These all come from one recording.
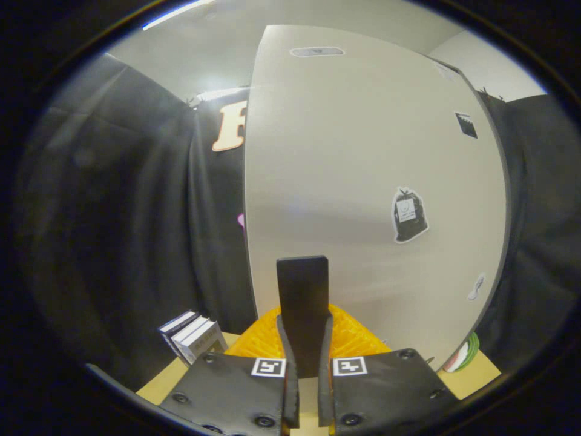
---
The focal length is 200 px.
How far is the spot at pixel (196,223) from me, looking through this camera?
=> Around 0.774 m
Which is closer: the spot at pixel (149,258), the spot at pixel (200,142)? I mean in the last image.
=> The spot at pixel (149,258)
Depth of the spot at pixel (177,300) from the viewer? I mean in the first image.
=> Around 0.662 m
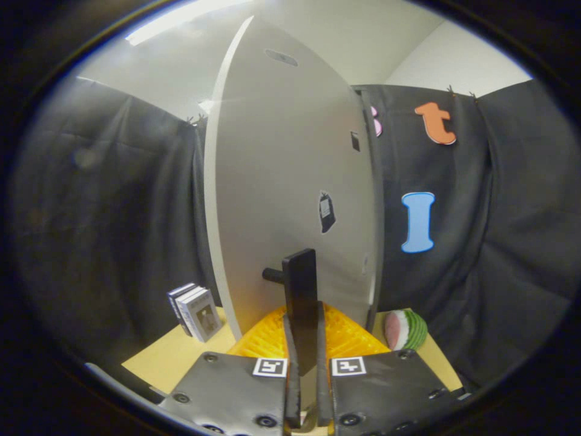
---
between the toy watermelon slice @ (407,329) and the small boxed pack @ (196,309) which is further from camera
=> The small boxed pack
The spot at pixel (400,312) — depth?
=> Around 0.623 m
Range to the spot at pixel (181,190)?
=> Around 0.941 m
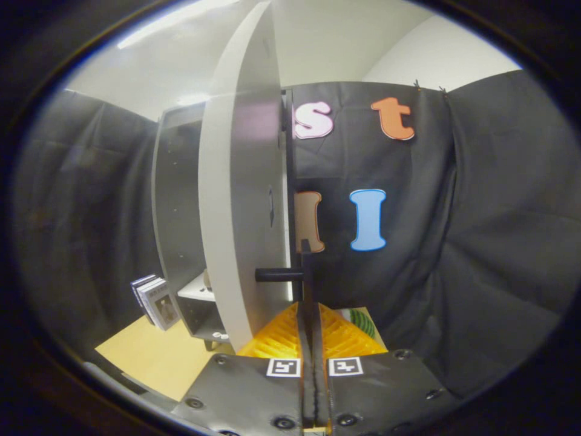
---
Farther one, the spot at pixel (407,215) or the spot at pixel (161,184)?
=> The spot at pixel (407,215)
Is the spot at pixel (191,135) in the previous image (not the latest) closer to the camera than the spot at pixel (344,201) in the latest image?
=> No
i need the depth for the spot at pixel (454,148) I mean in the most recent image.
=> Around 0.617 m
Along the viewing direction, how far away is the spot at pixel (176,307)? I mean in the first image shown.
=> Around 0.647 m
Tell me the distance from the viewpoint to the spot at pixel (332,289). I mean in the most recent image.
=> Around 0.894 m
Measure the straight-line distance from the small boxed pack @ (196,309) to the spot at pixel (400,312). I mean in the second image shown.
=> Around 0.799 m
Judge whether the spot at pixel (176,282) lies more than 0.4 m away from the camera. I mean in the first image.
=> Yes
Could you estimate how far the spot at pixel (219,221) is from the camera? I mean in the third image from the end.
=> Around 0.753 m
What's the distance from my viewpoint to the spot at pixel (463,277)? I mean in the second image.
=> Around 0.675 m
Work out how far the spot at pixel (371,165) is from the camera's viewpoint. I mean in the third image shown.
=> Around 0.777 m
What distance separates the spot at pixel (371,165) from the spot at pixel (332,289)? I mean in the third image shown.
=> Around 0.689 m
